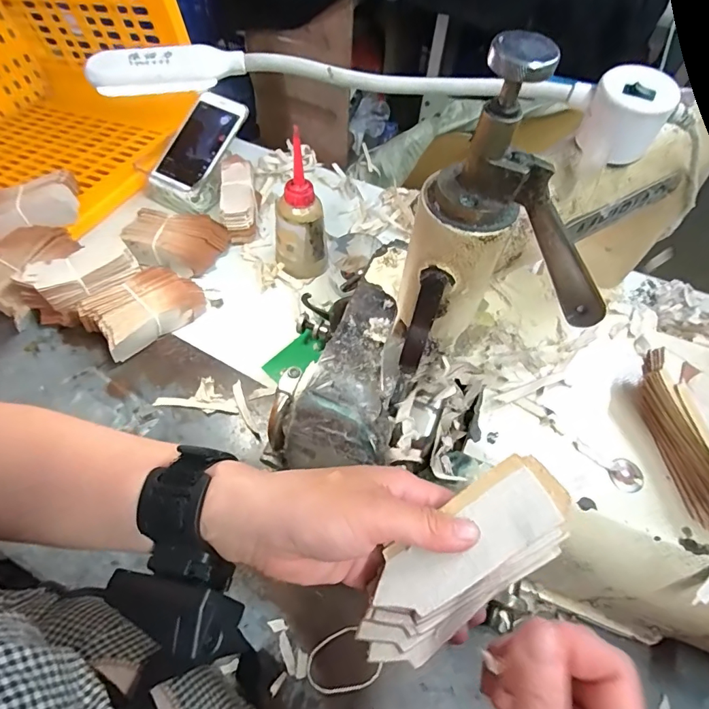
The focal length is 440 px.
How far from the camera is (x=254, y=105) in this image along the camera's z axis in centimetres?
172.6

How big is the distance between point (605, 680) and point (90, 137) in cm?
86.9

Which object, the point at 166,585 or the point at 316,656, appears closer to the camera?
the point at 166,585

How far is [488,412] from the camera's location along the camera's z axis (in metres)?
0.336

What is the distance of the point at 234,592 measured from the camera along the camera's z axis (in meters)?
0.391

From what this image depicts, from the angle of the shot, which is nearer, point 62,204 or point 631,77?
point 631,77

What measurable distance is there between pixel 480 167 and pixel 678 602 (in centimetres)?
32.5

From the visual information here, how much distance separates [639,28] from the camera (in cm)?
114.3

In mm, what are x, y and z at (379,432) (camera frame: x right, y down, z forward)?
(18, 58, 328)

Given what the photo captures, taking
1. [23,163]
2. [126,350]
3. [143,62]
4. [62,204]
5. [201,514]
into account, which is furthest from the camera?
[23,163]

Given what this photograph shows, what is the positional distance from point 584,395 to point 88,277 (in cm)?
50.3

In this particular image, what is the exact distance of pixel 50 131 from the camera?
0.725 m

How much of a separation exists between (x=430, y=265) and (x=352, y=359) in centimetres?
14.4

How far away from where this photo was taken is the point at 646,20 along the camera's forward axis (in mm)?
1128

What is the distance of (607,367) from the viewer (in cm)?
36.6

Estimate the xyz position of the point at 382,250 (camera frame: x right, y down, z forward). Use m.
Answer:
(0.027, -0.098, 0.418)

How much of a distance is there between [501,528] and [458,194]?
168mm

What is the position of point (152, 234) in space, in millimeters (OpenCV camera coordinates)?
(-246, -146, 537)

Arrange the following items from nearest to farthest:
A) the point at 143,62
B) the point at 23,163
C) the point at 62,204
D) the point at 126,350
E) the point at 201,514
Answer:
the point at 201,514, the point at 143,62, the point at 126,350, the point at 62,204, the point at 23,163

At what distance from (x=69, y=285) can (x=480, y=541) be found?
1.557ft

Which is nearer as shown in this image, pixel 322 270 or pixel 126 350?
pixel 126 350

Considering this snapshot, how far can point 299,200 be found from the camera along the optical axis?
19.09 inches

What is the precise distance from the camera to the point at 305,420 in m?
0.340
